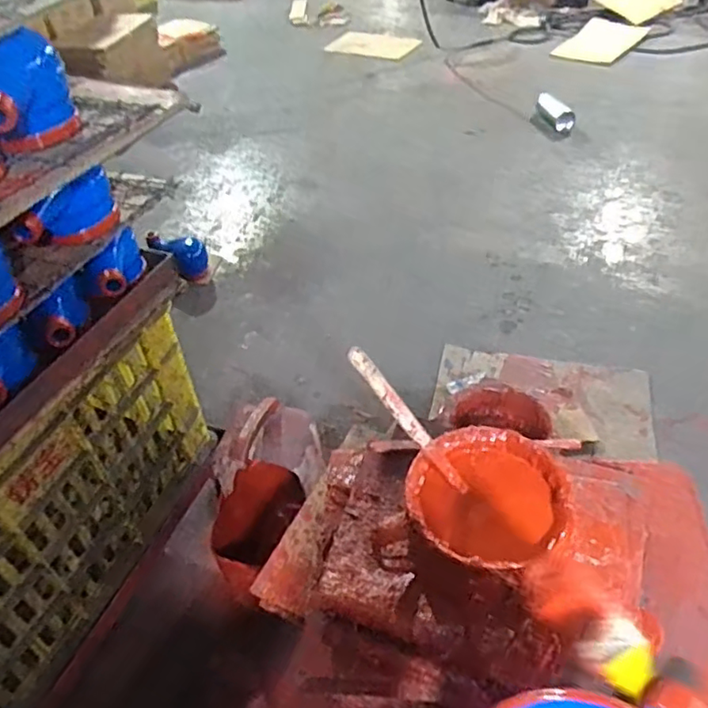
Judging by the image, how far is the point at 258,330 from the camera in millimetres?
1644

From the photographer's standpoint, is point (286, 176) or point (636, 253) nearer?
point (636, 253)

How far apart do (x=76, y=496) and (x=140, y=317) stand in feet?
0.779

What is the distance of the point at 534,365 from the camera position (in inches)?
52.52

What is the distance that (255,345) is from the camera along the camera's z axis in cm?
157.5

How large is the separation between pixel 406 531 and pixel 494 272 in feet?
4.054

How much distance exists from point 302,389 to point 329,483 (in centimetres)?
66.6

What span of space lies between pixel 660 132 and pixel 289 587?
91.45 inches

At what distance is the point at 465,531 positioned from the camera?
21.52 inches

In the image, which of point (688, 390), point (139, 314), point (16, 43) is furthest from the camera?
point (688, 390)

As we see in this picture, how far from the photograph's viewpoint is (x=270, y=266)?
6.749ft

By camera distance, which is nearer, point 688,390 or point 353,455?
point 353,455

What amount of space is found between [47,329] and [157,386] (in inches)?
9.98

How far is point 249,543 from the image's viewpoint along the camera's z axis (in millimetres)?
1027

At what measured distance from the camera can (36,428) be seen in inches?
25.18

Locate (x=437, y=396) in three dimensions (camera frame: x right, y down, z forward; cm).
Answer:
(17.6, 8.9, 128.4)

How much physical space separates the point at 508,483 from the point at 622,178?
1.810 m

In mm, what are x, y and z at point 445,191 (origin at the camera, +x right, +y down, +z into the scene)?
(329, -585, 2193)

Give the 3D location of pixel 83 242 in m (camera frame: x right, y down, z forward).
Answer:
(-0.303, -0.125, 0.684)

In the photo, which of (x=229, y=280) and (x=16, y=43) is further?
(x=229, y=280)

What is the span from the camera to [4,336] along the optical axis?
0.595 metres

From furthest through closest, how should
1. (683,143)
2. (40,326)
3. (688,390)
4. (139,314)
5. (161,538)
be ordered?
(683,143)
(688,390)
(161,538)
(139,314)
(40,326)

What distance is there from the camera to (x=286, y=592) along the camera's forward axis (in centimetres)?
66.7
